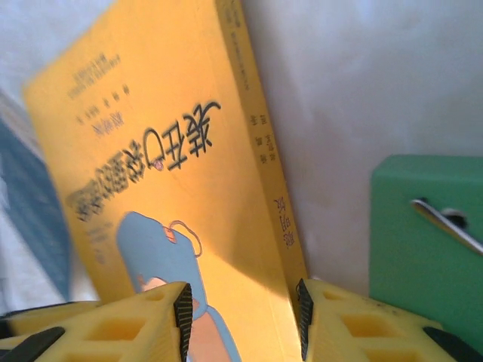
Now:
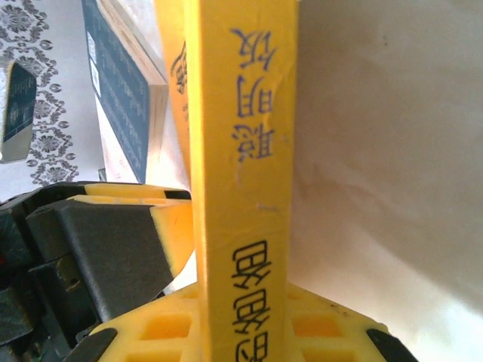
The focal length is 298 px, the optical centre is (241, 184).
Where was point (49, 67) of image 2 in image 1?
out of view
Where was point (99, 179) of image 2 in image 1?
[6, 287]
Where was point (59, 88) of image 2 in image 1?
out of view
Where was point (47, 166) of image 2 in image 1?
out of view
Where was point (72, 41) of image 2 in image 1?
out of view
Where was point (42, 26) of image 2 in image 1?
out of view
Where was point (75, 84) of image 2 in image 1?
out of view
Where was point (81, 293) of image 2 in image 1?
out of view
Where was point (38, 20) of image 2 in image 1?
out of view
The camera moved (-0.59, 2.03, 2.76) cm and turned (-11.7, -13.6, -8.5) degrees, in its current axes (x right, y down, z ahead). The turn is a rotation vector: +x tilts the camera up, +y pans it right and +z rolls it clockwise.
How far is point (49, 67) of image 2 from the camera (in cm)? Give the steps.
Same point in image 1: out of view, so can't triangulate
Depth ≈ 41.2 cm
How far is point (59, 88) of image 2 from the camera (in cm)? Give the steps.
Same point in image 1: out of view, so can't triangulate
Depth ≈ 43.3 cm
